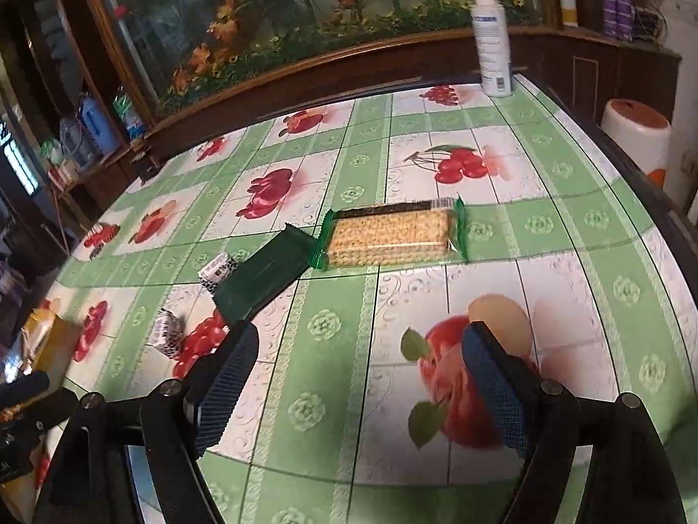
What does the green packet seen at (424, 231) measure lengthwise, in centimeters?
approximately 10.6 centimeters
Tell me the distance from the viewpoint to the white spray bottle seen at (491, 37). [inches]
approximately 12.2 inches
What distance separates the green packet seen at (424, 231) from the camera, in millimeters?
approximately 202 millimeters
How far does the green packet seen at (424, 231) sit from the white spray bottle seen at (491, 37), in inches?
approximately 12.0 inches
